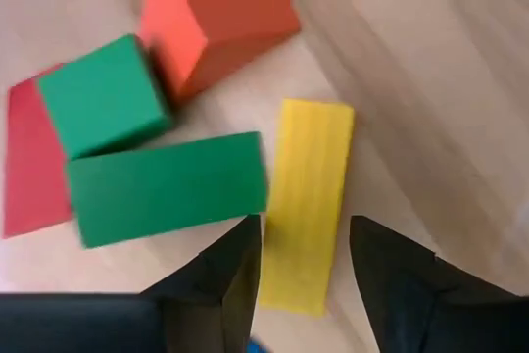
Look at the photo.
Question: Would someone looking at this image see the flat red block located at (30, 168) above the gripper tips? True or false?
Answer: True.

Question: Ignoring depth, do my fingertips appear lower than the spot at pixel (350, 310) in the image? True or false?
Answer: False.

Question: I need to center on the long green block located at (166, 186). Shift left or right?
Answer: Left, no doubt.

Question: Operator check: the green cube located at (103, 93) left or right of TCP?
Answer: It's left for the green cube located at (103, 93).

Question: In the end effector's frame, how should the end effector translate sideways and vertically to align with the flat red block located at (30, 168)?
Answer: Move 9.4 cm to the left and 2.2 cm up.

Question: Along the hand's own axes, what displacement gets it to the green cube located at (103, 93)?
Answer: Using the gripper's own axes, the move from the fingertips to the green cube located at (103, 93) is 6.6 cm to the left, 4.7 cm up and 0.9 cm forward.

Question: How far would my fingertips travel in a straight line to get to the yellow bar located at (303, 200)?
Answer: Roughly 1.2 cm.

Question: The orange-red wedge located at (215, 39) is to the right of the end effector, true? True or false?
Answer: false

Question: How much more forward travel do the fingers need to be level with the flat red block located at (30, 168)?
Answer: Approx. 0.6 cm.

